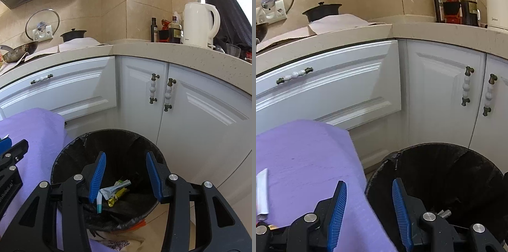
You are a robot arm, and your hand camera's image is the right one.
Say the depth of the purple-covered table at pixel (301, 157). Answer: about 23.9cm
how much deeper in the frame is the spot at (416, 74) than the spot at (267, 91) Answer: about 19.5cm
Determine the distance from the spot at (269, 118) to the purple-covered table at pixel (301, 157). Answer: about 34.1cm
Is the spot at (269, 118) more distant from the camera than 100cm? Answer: no
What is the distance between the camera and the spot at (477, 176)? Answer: about 31.1cm
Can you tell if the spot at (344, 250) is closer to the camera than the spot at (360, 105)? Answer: yes
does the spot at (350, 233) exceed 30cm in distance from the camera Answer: no
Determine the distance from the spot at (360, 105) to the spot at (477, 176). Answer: about 47.6cm
